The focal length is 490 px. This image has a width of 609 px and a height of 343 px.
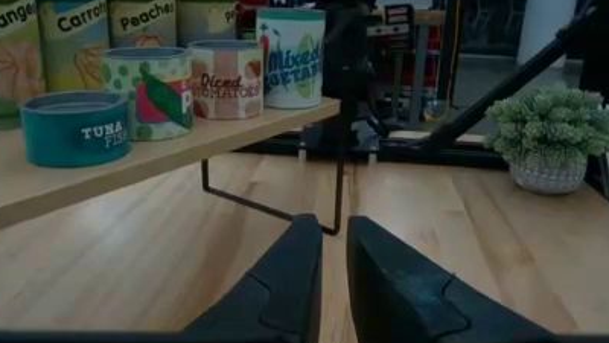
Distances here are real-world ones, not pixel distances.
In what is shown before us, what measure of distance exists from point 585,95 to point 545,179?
11.6cm

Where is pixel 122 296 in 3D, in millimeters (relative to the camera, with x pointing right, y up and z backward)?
(-153, -105, -415)

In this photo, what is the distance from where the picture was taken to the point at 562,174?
0.620m

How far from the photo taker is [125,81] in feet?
1.072

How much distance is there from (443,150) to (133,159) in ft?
1.784

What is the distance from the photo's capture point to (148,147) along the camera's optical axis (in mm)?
330

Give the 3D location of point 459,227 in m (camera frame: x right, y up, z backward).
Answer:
(0.173, -0.063, -0.558)

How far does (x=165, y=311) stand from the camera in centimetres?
40.0

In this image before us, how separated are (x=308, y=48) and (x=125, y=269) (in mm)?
261

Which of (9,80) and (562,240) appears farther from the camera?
(562,240)

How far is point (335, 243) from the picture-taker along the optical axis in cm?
51.9

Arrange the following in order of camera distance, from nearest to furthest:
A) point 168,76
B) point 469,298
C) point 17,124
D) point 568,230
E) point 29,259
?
point 469,298, point 168,76, point 17,124, point 29,259, point 568,230

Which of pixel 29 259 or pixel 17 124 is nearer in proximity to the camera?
pixel 17 124

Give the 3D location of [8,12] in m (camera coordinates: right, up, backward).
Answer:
(-0.210, 0.112, -0.339)

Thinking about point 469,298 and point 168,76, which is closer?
point 469,298

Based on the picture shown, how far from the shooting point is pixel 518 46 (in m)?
4.350

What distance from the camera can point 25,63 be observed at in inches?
14.06

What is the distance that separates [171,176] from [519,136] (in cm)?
45.8

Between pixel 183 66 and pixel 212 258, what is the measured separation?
0.687ft

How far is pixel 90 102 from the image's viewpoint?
1.066 ft

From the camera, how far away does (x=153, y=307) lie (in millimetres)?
403

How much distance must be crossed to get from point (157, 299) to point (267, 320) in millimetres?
380

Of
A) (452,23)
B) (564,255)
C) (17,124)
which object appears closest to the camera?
(17,124)
